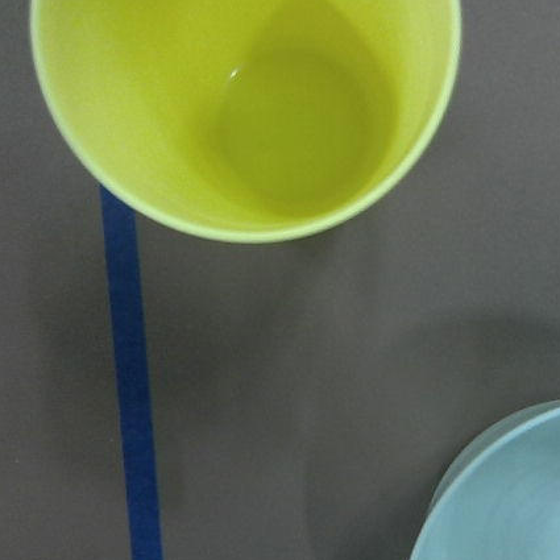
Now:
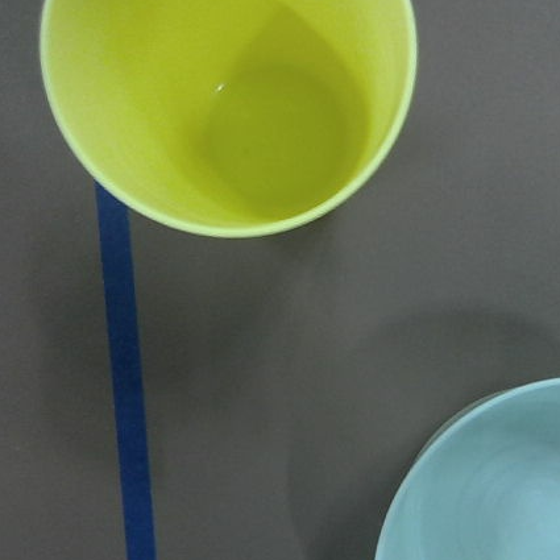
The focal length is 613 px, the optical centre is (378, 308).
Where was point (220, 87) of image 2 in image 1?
[234, 72]
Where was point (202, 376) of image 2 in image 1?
[213, 385]
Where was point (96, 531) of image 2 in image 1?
[101, 550]
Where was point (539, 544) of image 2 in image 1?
out of view
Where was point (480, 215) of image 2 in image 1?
[514, 213]
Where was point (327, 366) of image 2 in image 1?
[348, 376]
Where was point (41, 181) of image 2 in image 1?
[41, 175]
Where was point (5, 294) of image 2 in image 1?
[4, 297]
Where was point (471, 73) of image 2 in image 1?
[506, 58]
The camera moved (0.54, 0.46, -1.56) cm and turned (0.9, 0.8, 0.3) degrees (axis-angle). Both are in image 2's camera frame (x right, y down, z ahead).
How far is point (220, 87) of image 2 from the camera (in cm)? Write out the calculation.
In image 1: (234, 72)
Lens distortion: small
With the camera's turn undone = (234, 72) rotated by (-0.9, -0.8, -0.3) degrees = (225, 83)
Disparity in x = 225 − 220 = 5 px, too small to triangulate
Depth by eye ≈ 20.2 cm
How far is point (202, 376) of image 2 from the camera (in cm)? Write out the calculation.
In image 1: (213, 385)
Lens distortion: small
With the camera's turn undone = (213, 385) rotated by (-0.9, -0.8, -0.3) degrees = (204, 396)
Disparity in y = 396 − 376 = 20 px
Pixels from centre = 396 − 308 = 88 px
Depth = (focal length × move down − pixels from centre × move ahead) / disparity = (613 × 0.46 − 88 × (-1.56)) / 20 = (281.98 − (-137.28)) / 20 = 419.26 / 20 = 21.0 cm
